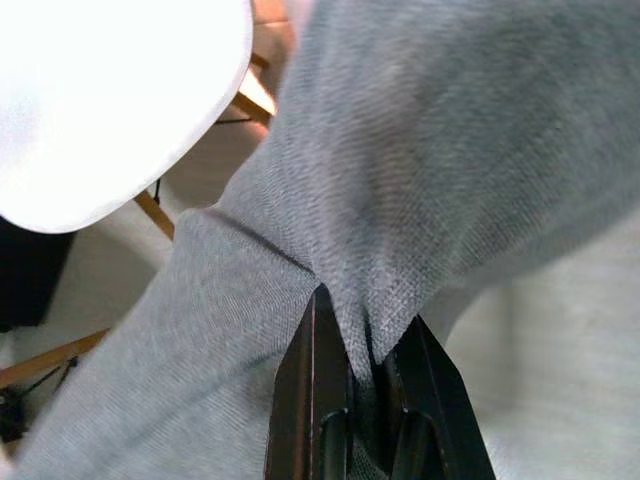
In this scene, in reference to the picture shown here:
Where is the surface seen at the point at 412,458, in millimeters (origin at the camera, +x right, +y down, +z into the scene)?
(15, 39, 70)

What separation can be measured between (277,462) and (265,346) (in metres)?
0.04

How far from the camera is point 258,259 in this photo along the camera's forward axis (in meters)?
0.11

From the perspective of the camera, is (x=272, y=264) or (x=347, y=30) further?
(x=272, y=264)

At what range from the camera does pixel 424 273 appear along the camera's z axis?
0.214ft

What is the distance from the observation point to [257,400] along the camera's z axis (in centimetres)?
10.2

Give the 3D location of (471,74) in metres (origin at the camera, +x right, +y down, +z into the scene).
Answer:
(0.023, -0.025, 0.062)

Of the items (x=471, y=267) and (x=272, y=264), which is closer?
(x=471, y=267)

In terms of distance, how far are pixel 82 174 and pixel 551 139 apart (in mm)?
592

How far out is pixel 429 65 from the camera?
0.209ft

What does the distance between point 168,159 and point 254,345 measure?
0.49m

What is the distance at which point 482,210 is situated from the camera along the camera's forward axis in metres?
0.07

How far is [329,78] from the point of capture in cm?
7.8

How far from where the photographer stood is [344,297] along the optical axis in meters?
0.07

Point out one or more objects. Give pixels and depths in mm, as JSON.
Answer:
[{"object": "grey pillow", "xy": [400, 180], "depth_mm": 65}]

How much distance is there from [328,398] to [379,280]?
0.070 feet

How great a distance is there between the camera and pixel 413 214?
2.53 inches

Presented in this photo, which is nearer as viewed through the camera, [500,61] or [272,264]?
[500,61]
